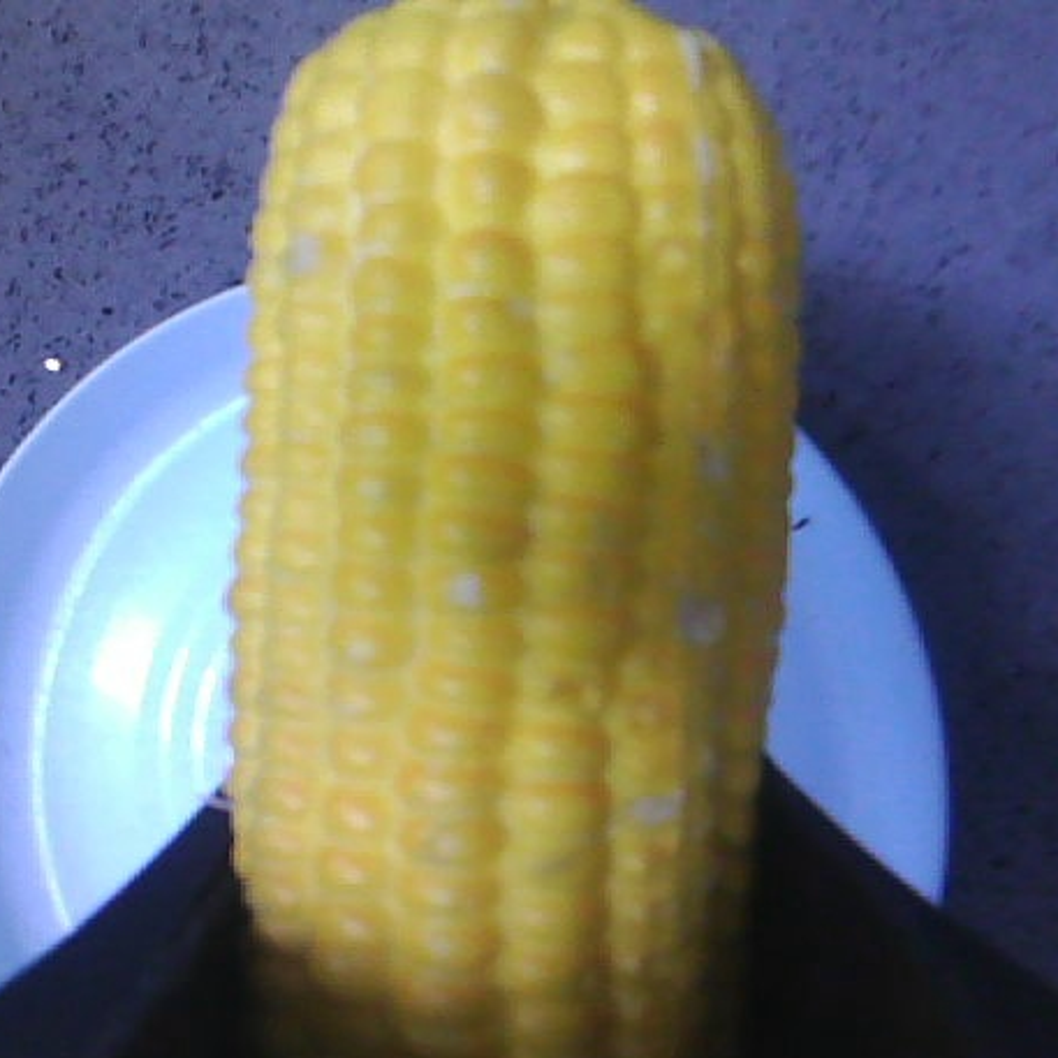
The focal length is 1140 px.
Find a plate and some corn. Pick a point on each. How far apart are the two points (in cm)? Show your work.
Plate: pixel (65, 746), depth ≈ 22.5 cm
Corn: pixel (524, 267), depth ≈ 8.0 cm
Gap across the image ≈ 10.4 cm
Depth gap = 22.5 - 8.0 = 14.5 cm
Distance = √(gap across the image² + depth gap²) = √(10.4² + 14.5²) = 17.8 cm
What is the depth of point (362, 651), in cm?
8.0
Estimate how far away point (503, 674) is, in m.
0.078
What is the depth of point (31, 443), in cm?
21.6
